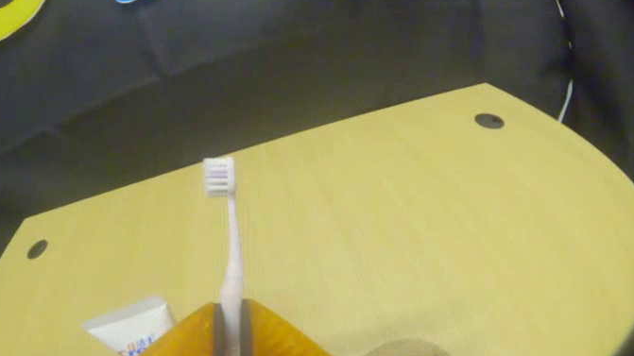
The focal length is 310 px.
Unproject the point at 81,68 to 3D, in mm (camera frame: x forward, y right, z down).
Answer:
(395, -381, -234)

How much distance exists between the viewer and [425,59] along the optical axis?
541 millimetres

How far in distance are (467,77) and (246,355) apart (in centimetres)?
69.2

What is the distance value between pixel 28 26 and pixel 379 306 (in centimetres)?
69.9

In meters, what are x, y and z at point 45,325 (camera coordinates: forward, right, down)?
(0.244, -0.338, 0.220)

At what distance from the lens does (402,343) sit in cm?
20.6

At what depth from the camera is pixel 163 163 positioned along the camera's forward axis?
0.545m

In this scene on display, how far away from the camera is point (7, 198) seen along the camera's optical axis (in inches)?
18.74

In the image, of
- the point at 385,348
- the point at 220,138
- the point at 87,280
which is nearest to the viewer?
the point at 385,348

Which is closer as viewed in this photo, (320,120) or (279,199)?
(279,199)

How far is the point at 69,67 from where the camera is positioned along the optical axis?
386 mm

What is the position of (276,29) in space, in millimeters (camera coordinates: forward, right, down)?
(446, -46, -268)

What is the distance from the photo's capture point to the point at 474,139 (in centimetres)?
44.2

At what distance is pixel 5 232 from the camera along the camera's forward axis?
521 mm

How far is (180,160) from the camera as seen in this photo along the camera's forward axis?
549mm

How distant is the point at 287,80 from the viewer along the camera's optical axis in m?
0.505

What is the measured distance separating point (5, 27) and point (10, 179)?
41.2 centimetres

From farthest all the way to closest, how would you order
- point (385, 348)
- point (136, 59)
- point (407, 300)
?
1. point (136, 59)
2. point (407, 300)
3. point (385, 348)

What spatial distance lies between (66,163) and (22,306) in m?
0.353

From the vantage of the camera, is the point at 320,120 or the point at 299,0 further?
the point at 320,120

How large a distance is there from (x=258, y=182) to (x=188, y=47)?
0.271m

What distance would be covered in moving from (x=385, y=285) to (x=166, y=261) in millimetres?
259

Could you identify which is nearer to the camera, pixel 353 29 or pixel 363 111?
pixel 353 29
